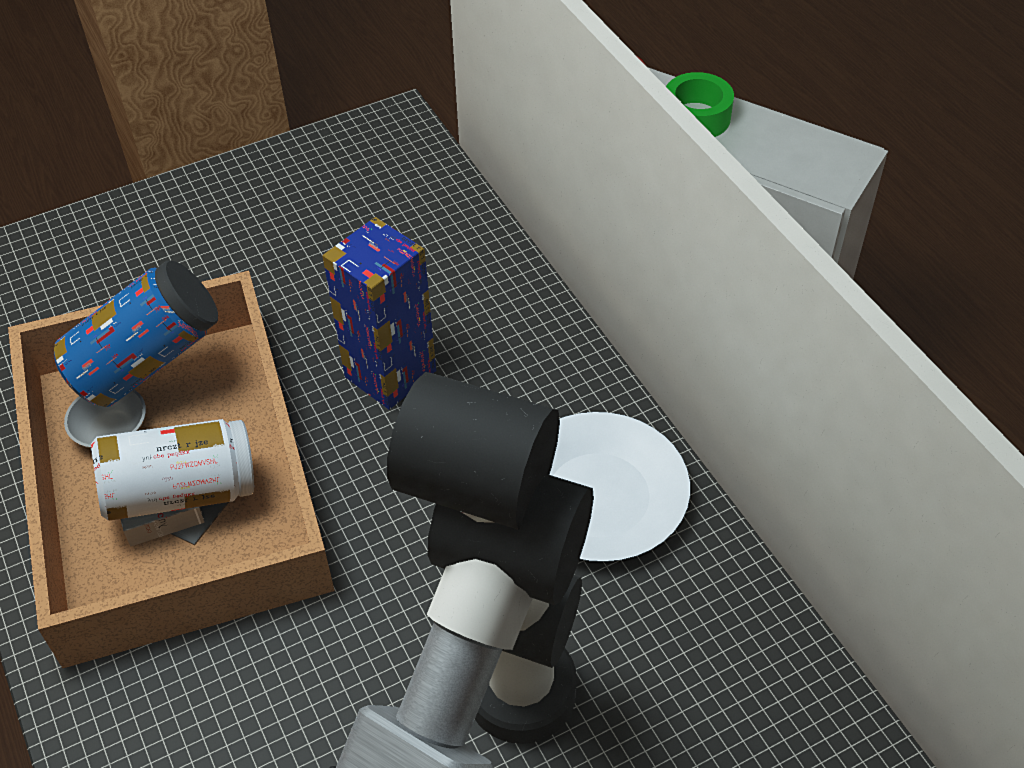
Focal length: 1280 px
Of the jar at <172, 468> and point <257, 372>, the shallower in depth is the jar at <172, 468>.
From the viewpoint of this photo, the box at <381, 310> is 1.27 metres away.
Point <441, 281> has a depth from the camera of 1.50 metres.
